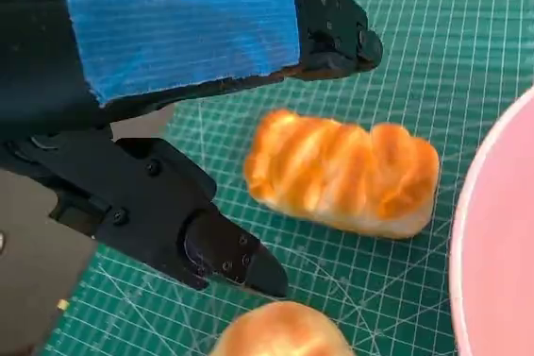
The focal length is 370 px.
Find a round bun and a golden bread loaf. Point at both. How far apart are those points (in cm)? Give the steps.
Round bun: at (278, 337), depth ≈ 15.9 cm
Golden bread loaf: at (343, 173), depth ≈ 19.4 cm
Offset across the image ≈ 7.5 cm
Depth offset = 19.4 - 15.9 = 3.5 cm
Total distance = √(offset across the image² + depth offset²) = √(7.5² + 3.5²) = 8.3 cm
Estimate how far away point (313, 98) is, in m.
0.275
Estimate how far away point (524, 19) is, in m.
0.264
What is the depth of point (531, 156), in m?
0.143
